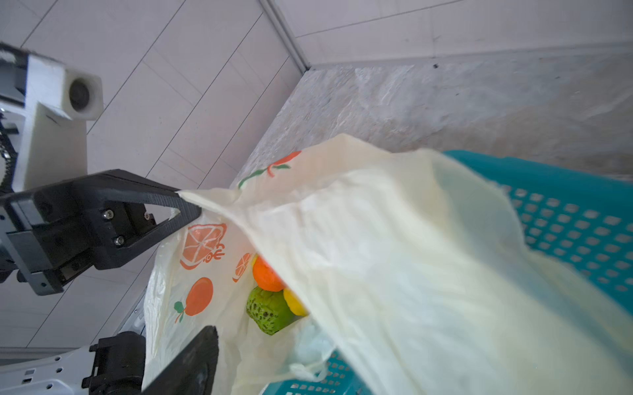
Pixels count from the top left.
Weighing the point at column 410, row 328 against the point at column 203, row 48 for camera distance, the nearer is the point at column 410, row 328.
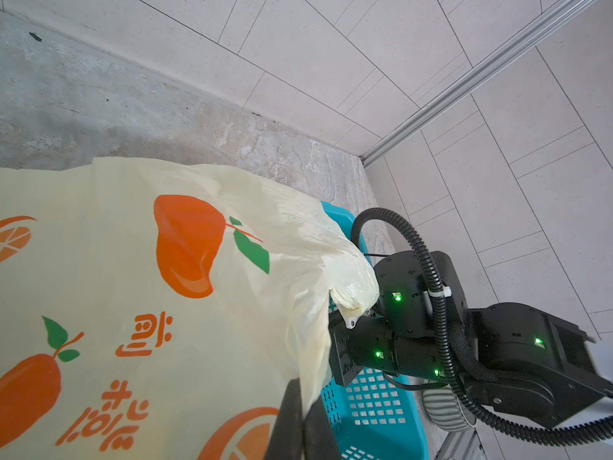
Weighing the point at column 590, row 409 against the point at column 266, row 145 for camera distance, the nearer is the point at column 590, row 409.
